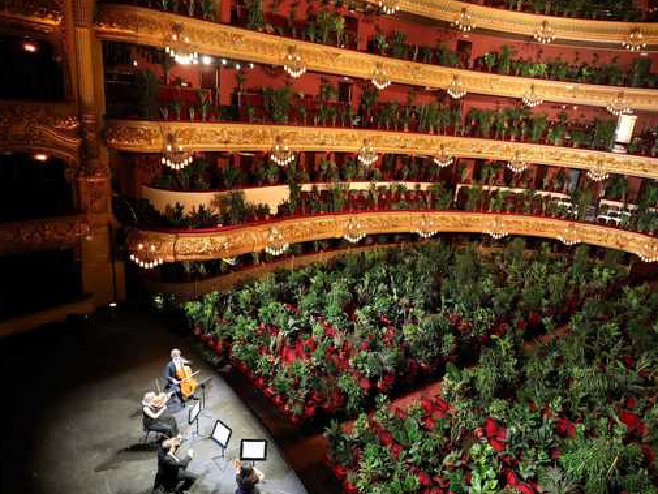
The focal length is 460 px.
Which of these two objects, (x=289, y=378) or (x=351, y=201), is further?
(x=351, y=201)

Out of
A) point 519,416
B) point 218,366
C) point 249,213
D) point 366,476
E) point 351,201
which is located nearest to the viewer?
point 366,476

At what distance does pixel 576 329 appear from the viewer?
628 inches

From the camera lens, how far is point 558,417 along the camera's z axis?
1208cm

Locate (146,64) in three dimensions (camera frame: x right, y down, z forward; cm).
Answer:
(-634, -641, 1727)

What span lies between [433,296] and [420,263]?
2.15 metres

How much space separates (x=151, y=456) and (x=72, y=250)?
8208 mm

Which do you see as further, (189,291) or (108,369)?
(189,291)

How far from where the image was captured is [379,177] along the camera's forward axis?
22153 millimetres

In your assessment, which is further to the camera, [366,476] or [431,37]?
[431,37]

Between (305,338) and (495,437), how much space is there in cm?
680

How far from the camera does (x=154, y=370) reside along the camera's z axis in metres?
13.5

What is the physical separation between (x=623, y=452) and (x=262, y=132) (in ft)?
48.9

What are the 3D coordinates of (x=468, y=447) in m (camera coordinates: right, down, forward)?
(3.54, 5.08, 11.29)

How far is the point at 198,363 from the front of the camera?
46.4ft

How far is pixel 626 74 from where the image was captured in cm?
2158

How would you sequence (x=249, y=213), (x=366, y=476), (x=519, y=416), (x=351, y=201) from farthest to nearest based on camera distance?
(x=351, y=201)
(x=249, y=213)
(x=519, y=416)
(x=366, y=476)

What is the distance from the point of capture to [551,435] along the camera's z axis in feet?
36.3

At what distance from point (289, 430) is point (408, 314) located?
7070 millimetres

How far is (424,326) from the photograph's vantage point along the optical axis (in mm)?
15665

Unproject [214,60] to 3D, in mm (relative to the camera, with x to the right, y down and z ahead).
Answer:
(-4113, -6791, 17667)

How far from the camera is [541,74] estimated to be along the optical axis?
22.3m

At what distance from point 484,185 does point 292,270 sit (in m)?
12.1
